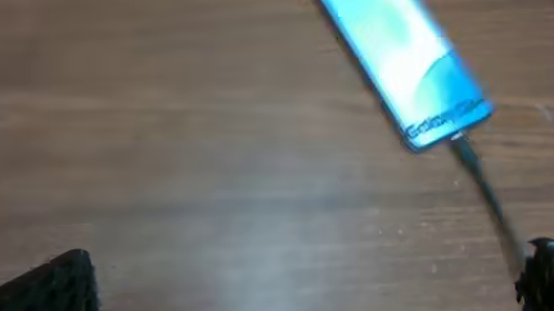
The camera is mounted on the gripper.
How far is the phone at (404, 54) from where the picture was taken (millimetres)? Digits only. 297
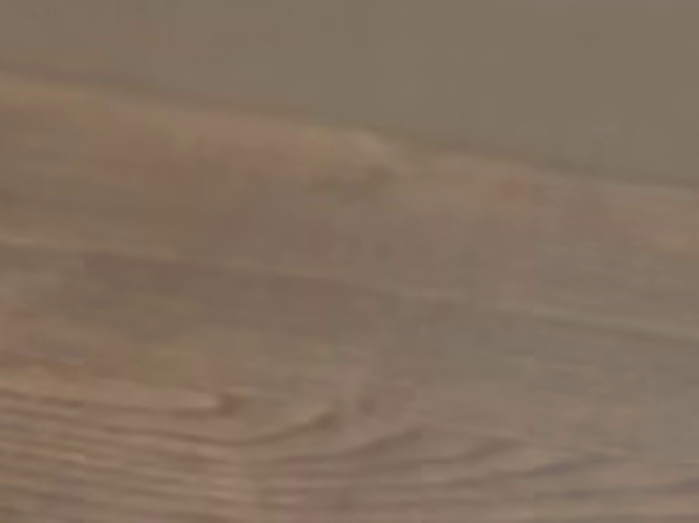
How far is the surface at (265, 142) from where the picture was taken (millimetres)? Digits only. 599
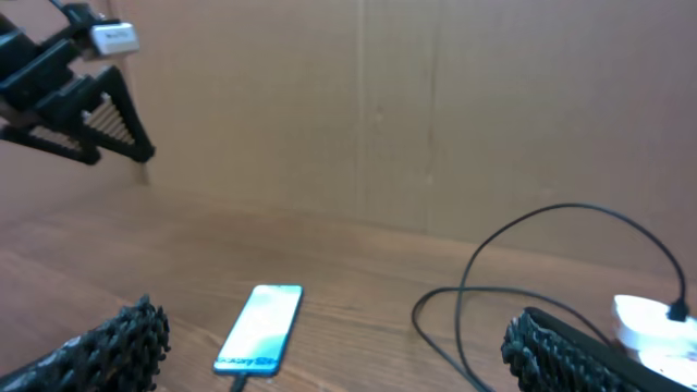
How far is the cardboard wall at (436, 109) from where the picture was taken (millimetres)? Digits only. 618
